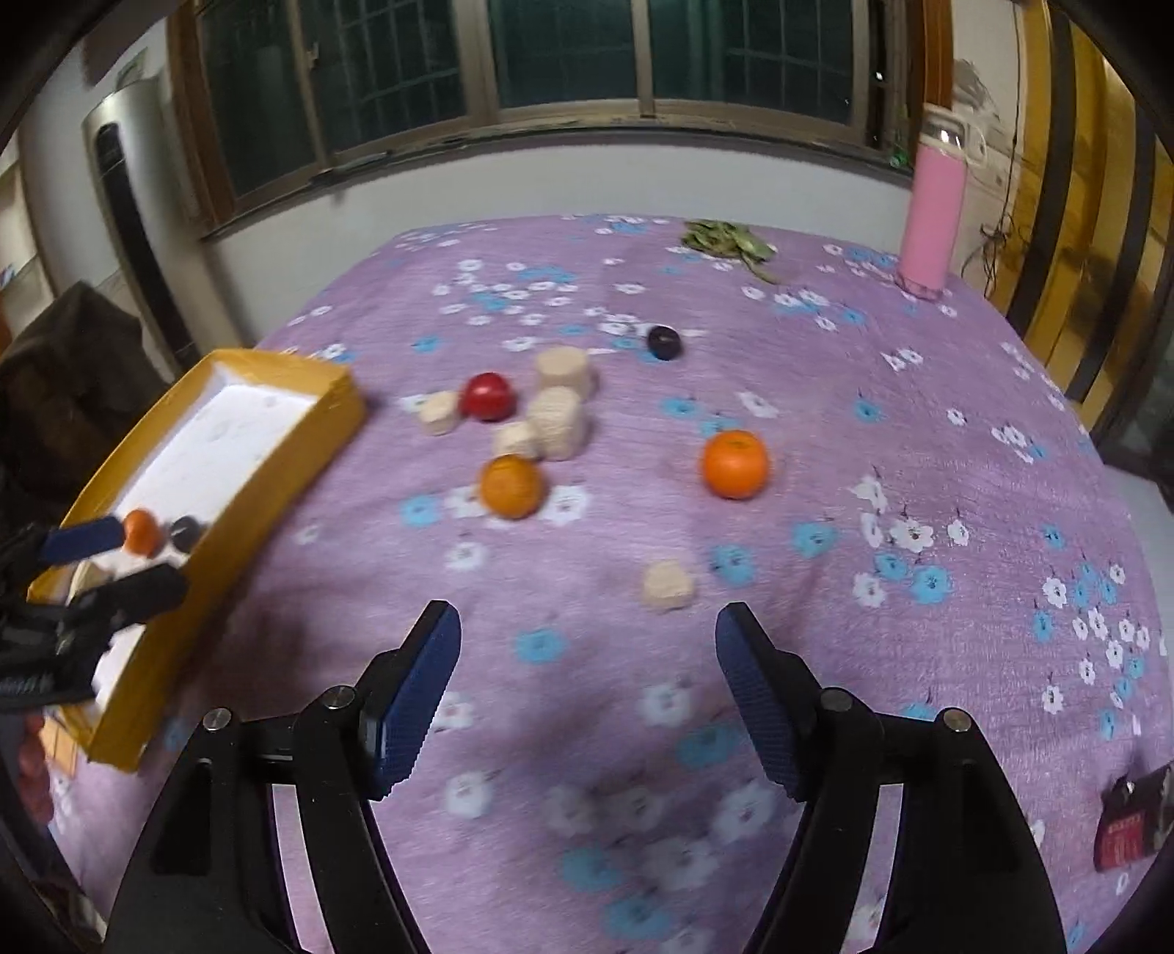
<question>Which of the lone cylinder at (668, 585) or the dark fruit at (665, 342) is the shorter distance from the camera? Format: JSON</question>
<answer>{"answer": "lone cylinder"}</answer>
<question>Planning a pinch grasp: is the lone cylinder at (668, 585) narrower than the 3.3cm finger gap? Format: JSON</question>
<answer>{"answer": true}</answer>
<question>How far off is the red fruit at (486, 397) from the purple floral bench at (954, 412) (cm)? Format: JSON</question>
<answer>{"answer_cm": 34.1}</answer>
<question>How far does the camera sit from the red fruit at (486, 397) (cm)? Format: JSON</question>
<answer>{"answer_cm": 25.9}</answer>
